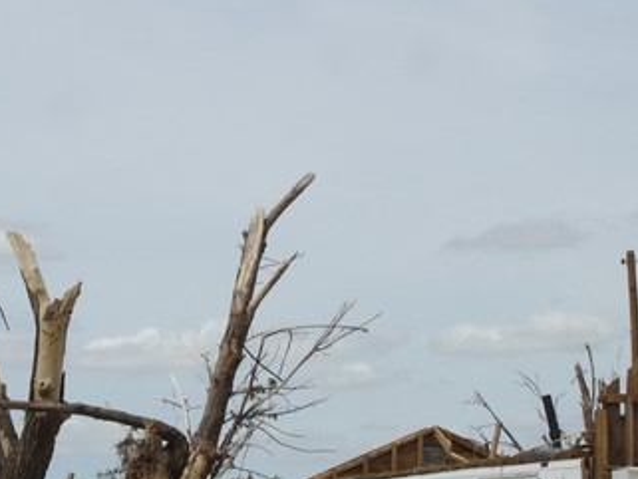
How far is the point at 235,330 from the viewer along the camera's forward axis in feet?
45.1

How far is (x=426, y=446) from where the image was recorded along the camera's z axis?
30773 mm

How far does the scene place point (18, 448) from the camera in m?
18.9

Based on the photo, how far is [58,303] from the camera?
17569 mm

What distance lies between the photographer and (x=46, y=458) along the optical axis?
18887 millimetres

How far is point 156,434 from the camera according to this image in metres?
12.7

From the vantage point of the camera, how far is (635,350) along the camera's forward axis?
1041 inches

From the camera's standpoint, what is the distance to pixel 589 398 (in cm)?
2888

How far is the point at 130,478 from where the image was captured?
1277cm
